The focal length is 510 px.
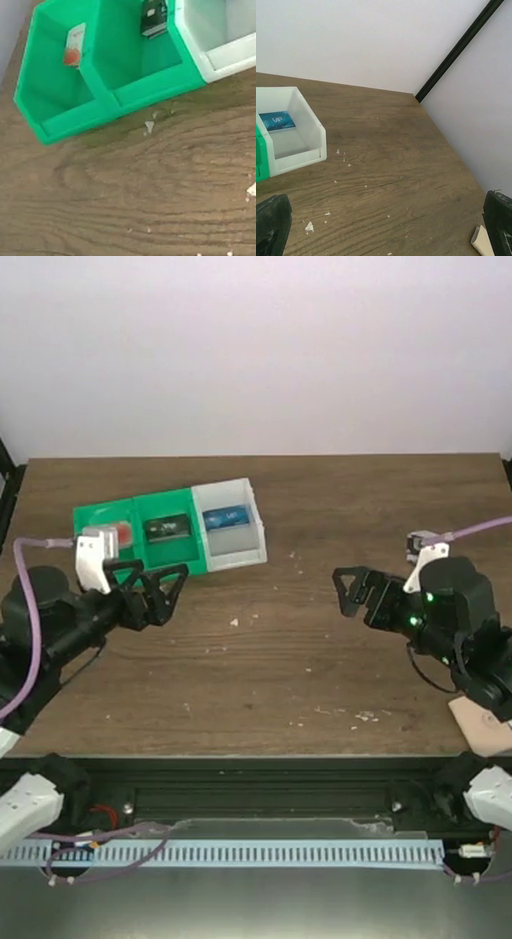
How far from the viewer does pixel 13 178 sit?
2.355 ft

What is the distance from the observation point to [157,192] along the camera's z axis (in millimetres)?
525

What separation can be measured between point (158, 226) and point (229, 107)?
134 mm

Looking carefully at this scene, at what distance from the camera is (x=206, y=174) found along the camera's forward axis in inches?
19.25

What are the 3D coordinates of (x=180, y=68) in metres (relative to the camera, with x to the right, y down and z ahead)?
(0.052, -0.058, 0.497)

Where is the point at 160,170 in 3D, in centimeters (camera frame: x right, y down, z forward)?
(3.4, 4.3, 53.4)

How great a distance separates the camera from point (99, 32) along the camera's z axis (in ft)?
1.877

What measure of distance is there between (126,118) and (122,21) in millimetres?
115

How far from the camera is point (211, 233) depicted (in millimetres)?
462

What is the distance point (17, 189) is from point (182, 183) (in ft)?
0.899

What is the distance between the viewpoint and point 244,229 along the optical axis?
438 millimetres

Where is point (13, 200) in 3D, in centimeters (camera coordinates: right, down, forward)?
(-14.1, 9.0, 69.7)

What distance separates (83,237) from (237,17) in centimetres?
28.8

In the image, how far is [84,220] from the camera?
23.12 inches

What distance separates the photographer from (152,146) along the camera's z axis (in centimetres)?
55.5

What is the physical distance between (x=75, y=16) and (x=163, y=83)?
0.224 metres

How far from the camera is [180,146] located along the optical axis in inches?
20.70

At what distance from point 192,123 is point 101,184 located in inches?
5.18
